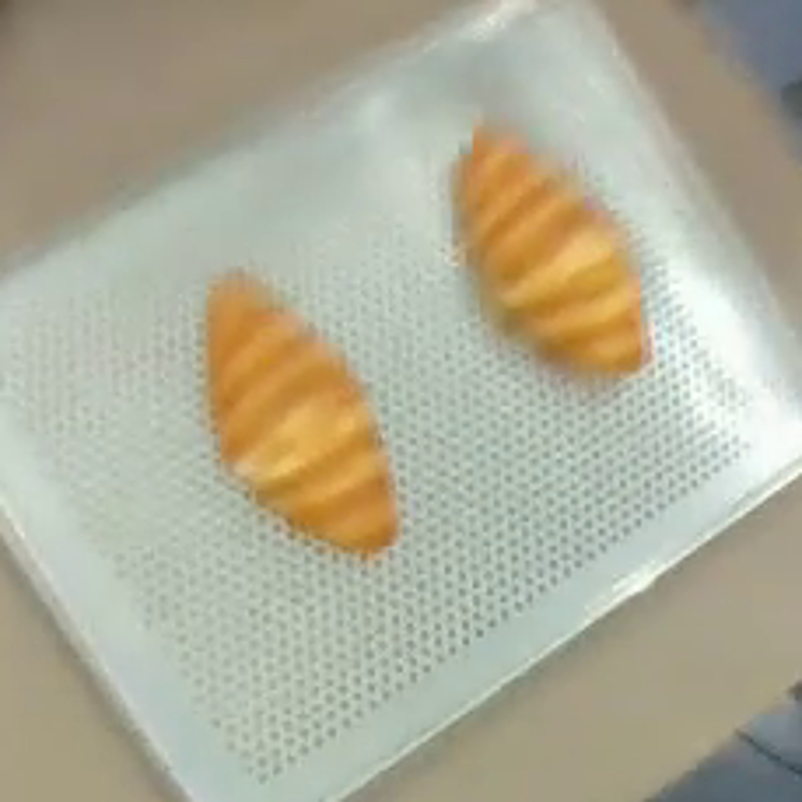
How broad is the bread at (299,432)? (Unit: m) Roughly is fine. about 0.07 m
